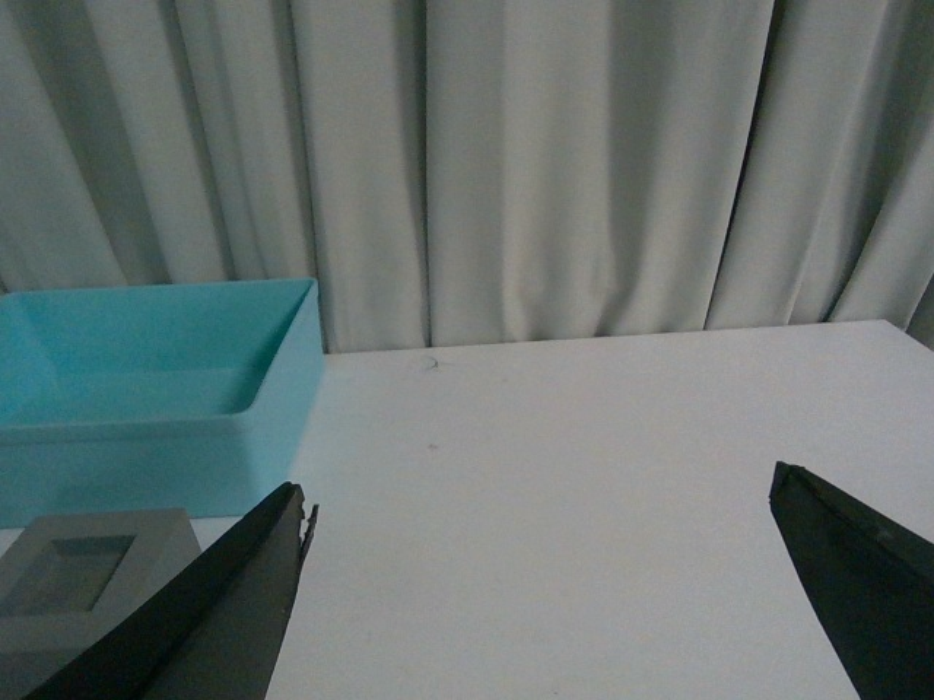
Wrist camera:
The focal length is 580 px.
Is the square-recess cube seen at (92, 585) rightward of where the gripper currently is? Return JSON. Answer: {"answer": false}
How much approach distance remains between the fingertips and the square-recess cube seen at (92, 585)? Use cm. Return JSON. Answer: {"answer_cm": 14.1}
